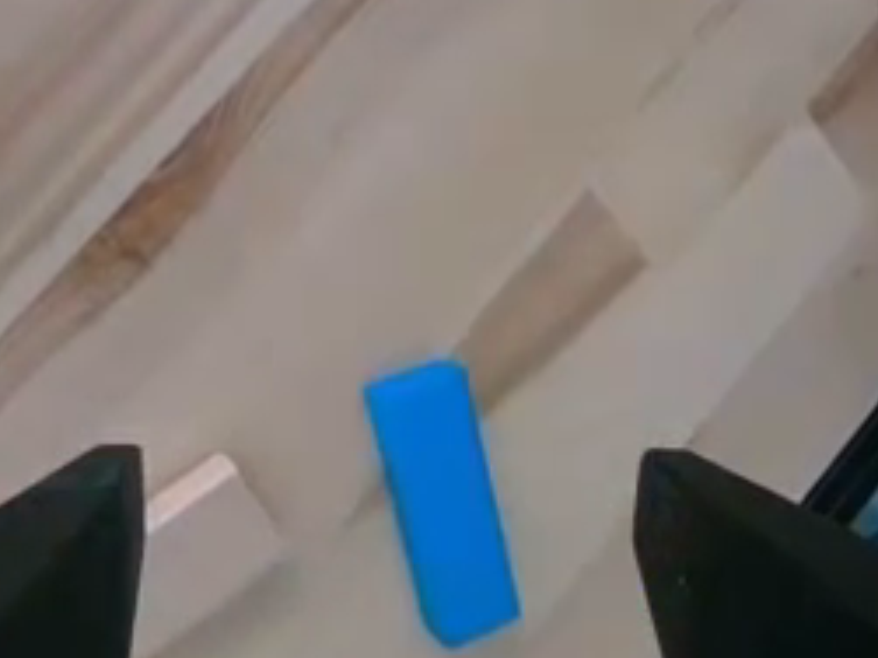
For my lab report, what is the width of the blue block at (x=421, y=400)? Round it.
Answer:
around 3 centimetres
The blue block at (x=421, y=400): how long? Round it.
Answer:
around 8 centimetres
